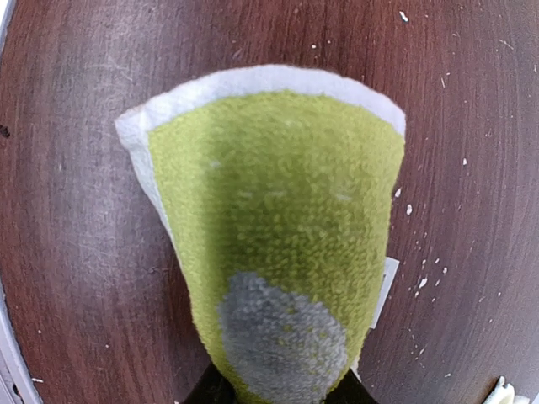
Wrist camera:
The white tag at <392, 264> stays put; if you carried the lime-green towel at <266, 164> there, would you move it right or left across the image?
A) right
B) left
Answer: A
would the lime-green towel at <266, 164> travel farther from the camera or closer to it on its way to the white tag at <392, 264>?
A) closer
B) farther
Answer: B
If the robot picked up the lime-green towel at <266, 164> and carried it over to the white tag at <392, 264>, would it move up or down in the image?
A) up
B) down
Answer: B
